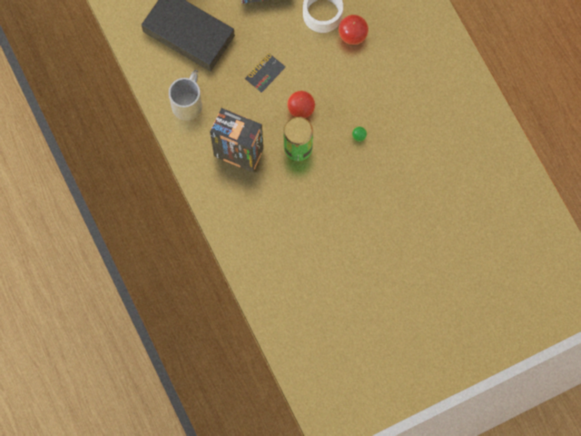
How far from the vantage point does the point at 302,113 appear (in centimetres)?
363.1

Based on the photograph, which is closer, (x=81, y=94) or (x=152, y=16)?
(x=152, y=16)

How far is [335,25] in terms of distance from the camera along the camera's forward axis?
3719mm

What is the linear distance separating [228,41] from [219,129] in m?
0.305

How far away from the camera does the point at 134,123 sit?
4418 mm

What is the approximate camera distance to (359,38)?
367.7 cm

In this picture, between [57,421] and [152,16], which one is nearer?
[152,16]

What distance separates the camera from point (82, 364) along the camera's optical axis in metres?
4.233

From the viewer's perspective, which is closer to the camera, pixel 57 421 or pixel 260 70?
pixel 260 70

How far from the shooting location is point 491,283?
3.565m

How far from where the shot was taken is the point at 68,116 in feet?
14.514

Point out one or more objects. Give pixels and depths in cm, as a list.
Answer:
- card (265, 73): 370.4 cm

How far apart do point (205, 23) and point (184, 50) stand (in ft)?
0.267

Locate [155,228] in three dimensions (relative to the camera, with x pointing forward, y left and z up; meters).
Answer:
(4.335, 0.365, -0.028)

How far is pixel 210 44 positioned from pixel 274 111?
0.212 metres

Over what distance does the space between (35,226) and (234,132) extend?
1.048 m

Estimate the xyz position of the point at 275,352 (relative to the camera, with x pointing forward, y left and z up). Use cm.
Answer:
(352.5, 3.3, -29.7)

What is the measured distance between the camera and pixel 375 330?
353.8cm
